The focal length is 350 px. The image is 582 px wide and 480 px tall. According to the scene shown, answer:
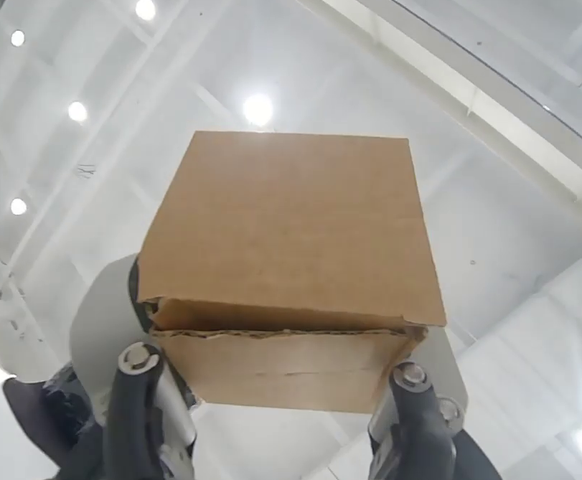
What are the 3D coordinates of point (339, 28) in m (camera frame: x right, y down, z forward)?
(0.639, -2.777, 4.841)

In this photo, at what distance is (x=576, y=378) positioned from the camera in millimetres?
3597

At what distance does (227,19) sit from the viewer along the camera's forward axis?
17.176 ft

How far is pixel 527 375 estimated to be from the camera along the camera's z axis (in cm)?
367.3

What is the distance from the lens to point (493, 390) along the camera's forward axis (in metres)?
3.721

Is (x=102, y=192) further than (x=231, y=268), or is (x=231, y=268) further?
(x=102, y=192)

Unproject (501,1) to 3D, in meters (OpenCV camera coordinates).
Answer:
(2.403, -2.736, 4.147)

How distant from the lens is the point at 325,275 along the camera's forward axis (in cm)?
8.8

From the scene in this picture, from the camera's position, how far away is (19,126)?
5.498m

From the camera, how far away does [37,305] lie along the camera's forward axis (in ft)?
16.843

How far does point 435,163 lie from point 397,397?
5051 mm

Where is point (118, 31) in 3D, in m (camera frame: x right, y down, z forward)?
(-2.601, -3.143, 5.355)

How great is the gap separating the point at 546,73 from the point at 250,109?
373.1cm

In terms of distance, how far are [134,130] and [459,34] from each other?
460.5 centimetres

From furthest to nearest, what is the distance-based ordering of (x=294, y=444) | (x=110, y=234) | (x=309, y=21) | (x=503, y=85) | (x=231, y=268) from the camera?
1. (x=110, y=234)
2. (x=309, y=21)
3. (x=503, y=85)
4. (x=294, y=444)
5. (x=231, y=268)

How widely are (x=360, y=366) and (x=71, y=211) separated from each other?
643.1 centimetres

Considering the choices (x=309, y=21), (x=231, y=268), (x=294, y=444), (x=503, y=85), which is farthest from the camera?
(x=309, y=21)

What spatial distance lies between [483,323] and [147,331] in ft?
16.329

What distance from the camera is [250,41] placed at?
518.3 cm

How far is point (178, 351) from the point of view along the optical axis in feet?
0.297

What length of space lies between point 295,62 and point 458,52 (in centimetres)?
206.3

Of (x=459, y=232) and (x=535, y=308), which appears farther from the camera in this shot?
(x=459, y=232)

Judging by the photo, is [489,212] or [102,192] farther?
[102,192]
